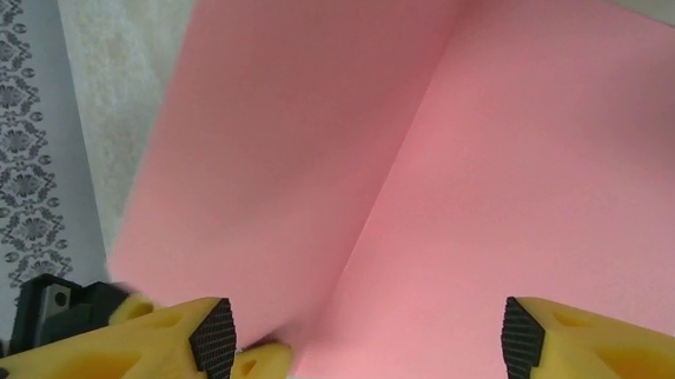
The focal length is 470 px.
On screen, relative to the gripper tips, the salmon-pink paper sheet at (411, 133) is higher.
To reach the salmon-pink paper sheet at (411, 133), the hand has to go right.
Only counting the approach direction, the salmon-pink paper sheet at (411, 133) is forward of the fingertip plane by 9cm.
